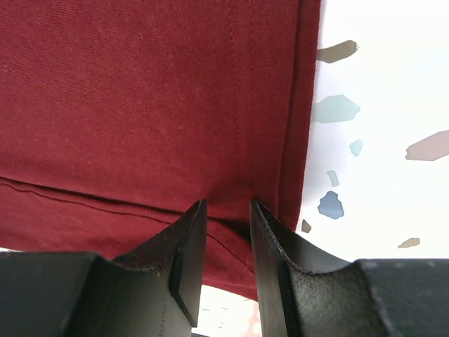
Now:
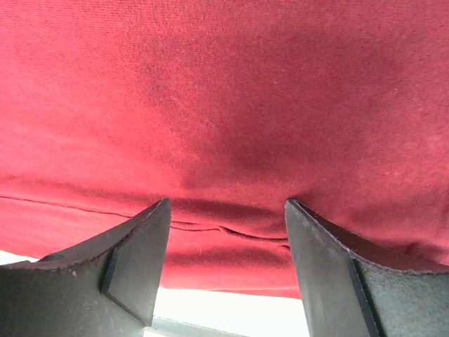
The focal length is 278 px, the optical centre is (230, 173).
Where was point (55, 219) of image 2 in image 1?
out of view
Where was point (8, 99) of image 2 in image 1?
out of view
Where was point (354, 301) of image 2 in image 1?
on the gripper
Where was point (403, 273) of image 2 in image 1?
on the gripper
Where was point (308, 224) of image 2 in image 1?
on the gripper
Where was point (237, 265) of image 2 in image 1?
hidden
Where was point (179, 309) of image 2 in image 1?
hidden
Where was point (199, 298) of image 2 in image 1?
hidden
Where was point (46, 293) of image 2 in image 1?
on the gripper
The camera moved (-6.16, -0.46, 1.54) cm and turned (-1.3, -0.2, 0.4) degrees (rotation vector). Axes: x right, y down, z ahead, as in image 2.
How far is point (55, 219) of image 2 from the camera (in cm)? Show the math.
In image 1: out of view, so can't triangulate
Estimated depth ~ 20.3 cm
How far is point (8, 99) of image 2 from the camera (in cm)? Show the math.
In image 1: out of view, so can't triangulate
Estimated depth ~ 13.3 cm
